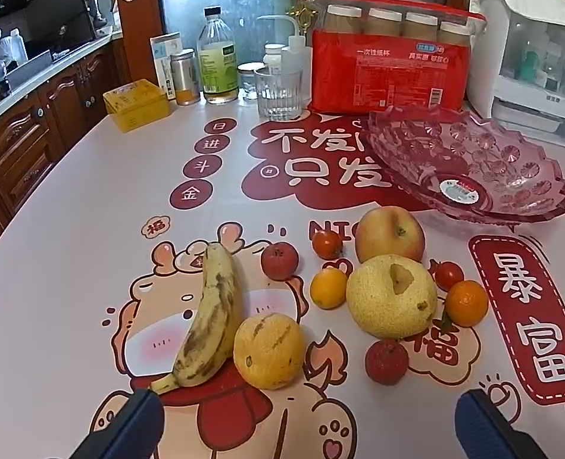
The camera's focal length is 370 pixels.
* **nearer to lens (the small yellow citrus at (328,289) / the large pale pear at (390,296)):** large pale pear
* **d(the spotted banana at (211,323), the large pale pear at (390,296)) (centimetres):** 13.6
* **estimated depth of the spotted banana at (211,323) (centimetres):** 26.9
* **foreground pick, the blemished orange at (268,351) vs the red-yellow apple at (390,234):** blemished orange
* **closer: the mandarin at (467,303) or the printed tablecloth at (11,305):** mandarin
